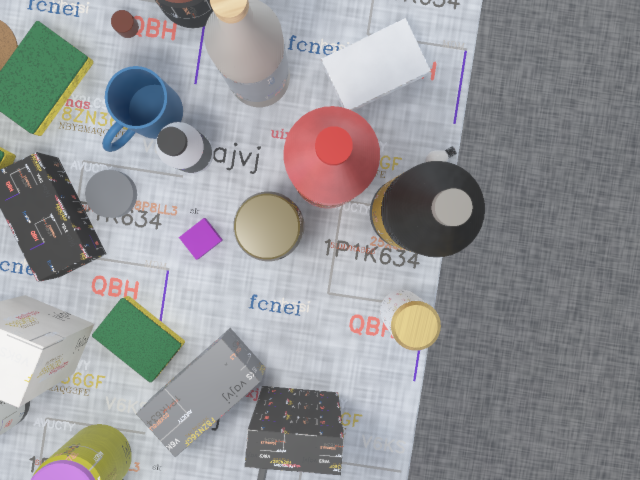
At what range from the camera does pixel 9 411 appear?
0.818 metres

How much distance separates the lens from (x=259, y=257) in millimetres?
763

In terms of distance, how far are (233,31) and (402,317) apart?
13.20 inches

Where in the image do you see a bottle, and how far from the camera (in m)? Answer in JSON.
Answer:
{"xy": [429, 209], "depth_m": 0.584}

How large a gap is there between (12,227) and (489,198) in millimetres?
1161

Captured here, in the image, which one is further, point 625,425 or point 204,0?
point 625,425

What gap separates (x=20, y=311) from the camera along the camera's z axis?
2.614ft

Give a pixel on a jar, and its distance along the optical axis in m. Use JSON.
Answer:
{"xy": [268, 226], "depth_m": 0.761}

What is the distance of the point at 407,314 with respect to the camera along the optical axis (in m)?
0.741

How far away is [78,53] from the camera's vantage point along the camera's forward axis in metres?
0.837

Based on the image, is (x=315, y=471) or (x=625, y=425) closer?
(x=315, y=471)

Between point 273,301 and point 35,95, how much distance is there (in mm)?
377

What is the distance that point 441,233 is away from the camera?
599mm

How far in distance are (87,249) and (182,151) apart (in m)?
0.174

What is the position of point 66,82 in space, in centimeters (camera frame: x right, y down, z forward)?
(-30.2, -18.8, 83.8)

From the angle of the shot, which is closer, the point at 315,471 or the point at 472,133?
the point at 315,471

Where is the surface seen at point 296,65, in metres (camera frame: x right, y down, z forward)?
(-0.029, -0.215, 0.868)

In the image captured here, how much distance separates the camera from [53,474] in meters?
0.736

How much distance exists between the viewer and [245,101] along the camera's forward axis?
0.842 meters
